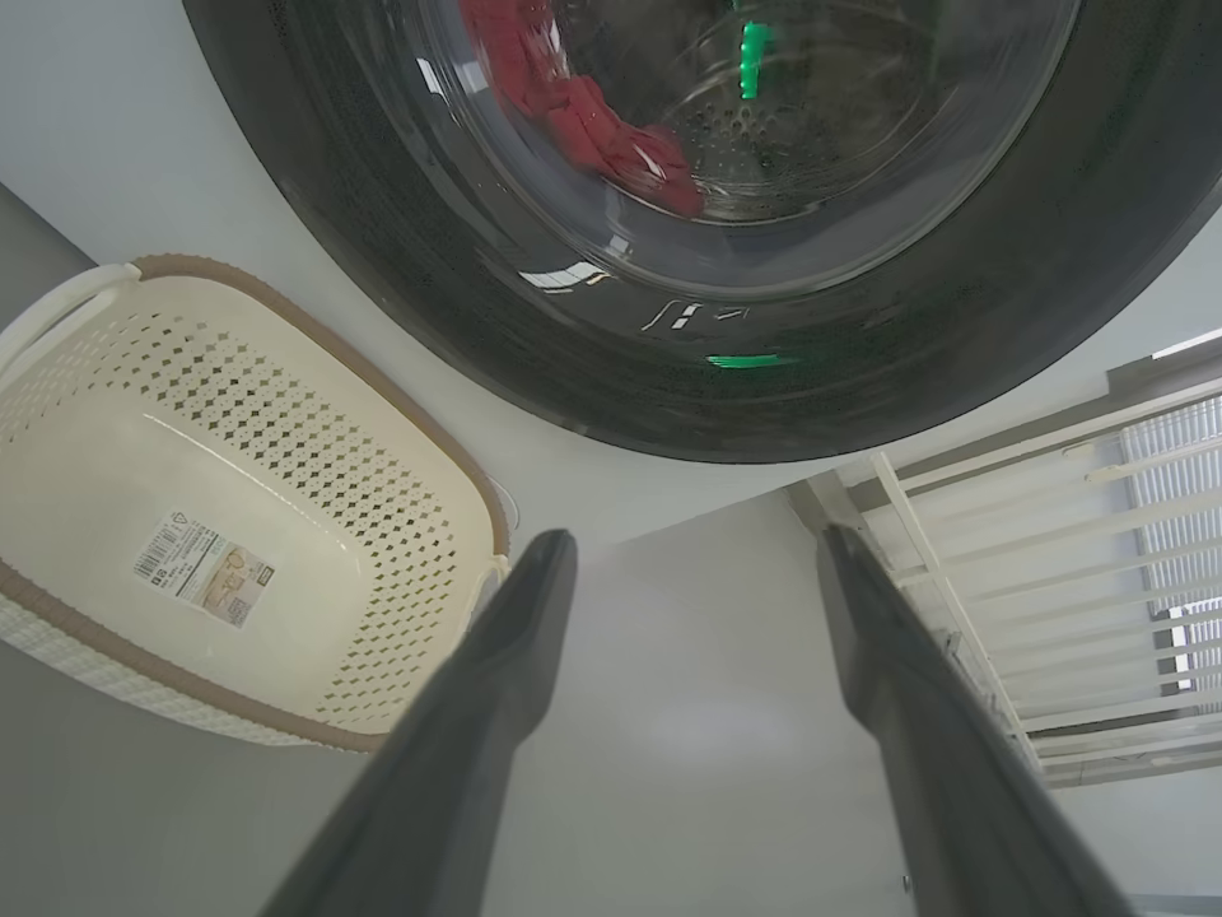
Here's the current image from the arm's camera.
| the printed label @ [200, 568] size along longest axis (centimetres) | 7.8 |
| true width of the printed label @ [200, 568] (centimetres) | 4.7 |
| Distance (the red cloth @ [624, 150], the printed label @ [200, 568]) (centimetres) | 39.4 |
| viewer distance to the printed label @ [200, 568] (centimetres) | 40.6 |
